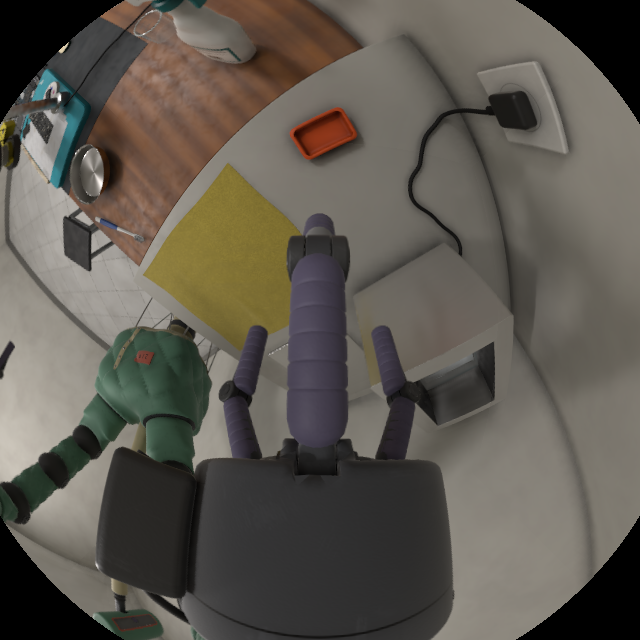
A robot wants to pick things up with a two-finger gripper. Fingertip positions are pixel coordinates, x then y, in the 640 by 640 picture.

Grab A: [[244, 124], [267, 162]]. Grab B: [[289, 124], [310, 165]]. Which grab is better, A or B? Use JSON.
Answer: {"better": "B", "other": "misses"}

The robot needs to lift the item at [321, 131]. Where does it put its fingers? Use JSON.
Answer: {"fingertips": [[309, 111], [336, 156]]}

